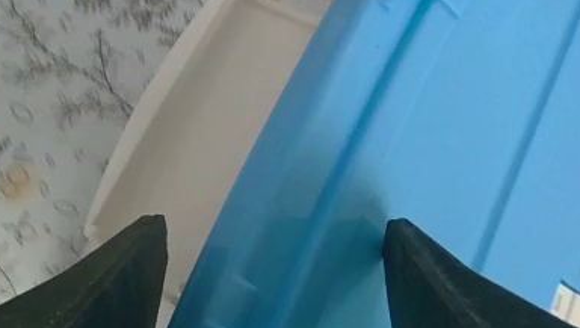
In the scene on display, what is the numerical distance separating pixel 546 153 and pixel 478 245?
0.115 feet

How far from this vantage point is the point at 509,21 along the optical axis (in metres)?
0.168

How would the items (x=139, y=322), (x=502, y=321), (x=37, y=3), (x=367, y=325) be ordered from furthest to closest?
(x=37, y=3), (x=367, y=325), (x=139, y=322), (x=502, y=321)

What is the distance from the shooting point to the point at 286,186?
0.130 m

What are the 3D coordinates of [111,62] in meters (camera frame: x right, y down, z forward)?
(-0.082, -0.047, 0.297)

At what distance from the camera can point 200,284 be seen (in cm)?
12.6

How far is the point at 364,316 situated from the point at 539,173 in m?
0.068

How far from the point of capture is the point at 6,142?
0.273 m

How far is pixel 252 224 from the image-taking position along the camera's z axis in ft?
0.419

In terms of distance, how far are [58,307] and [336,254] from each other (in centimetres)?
6.2

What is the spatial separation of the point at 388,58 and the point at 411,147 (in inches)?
0.84

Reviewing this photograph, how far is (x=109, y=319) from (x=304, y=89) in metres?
0.062

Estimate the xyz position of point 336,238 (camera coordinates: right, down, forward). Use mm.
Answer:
(10, 15, 136)

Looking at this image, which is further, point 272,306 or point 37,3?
point 37,3

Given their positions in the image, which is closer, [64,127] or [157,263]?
[157,263]

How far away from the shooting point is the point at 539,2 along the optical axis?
0.573ft

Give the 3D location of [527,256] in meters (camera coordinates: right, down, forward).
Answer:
(0.064, 0.025, 0.174)

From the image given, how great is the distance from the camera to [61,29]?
285 mm

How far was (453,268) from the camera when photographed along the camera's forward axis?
111 mm

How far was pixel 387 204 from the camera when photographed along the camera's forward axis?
0.146 meters

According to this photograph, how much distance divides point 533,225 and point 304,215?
3.01 inches

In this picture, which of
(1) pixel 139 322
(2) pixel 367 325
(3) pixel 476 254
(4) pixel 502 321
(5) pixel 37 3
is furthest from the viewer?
(5) pixel 37 3

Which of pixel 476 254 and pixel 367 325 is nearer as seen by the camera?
pixel 367 325
